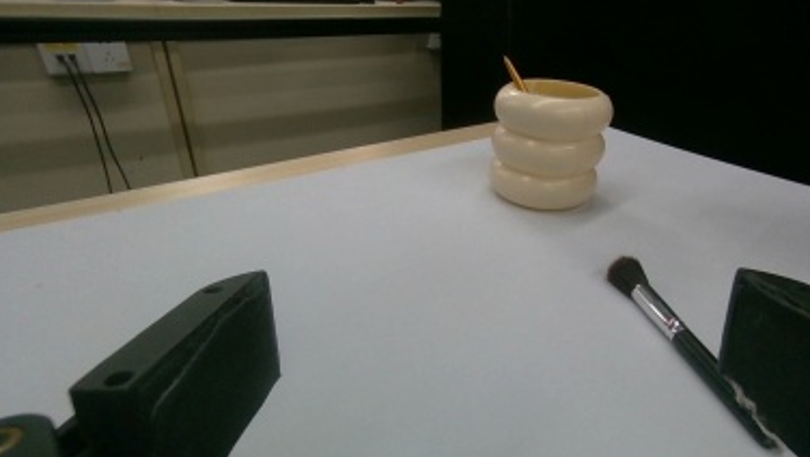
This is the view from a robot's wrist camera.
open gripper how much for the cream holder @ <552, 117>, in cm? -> Best guess: 9.6 cm.
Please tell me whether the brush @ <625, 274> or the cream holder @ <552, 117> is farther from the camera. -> The cream holder sits farther back.
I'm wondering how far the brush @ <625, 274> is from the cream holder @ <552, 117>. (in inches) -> Somewhere around 5.7 in.
